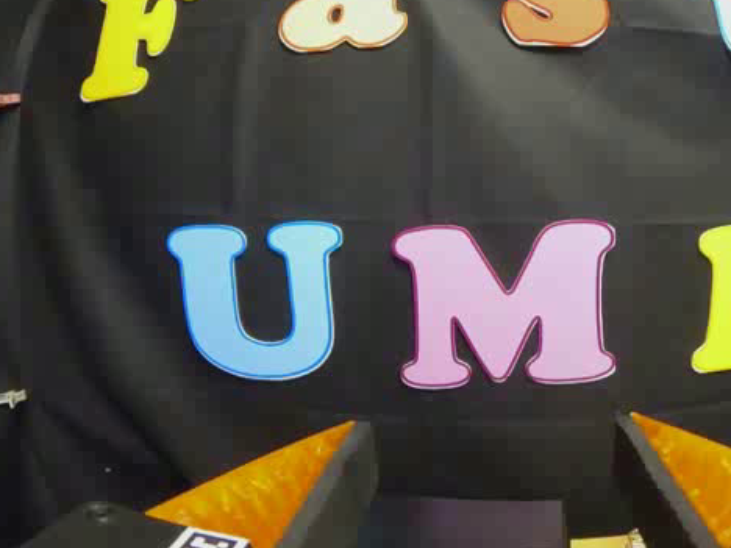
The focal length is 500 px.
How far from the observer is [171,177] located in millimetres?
884

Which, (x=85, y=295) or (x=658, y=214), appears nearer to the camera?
(x=658, y=214)

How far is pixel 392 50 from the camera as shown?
2.538ft

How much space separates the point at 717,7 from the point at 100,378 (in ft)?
5.030

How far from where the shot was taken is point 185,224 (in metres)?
0.889

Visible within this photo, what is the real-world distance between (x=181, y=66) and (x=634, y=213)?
0.884 m

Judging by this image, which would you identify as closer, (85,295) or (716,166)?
(716,166)

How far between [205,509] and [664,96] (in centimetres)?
88.1

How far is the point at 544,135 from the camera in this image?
0.735 m

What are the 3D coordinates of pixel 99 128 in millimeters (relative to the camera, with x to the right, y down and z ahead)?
(-583, -305, 909)

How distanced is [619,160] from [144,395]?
105.4 cm

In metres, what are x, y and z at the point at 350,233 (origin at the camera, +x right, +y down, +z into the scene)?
(-0.025, -0.075, 0.826)

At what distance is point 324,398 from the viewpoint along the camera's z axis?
0.871 meters

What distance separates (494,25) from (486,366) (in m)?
0.658

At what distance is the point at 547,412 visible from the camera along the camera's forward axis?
0.788 meters

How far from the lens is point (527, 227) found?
758mm

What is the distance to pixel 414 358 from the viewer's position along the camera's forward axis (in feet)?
2.700

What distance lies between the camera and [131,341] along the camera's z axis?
3.116ft

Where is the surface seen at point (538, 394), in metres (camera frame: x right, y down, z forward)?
(0.273, 0.239, 0.787)

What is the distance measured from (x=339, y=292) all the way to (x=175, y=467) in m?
0.632
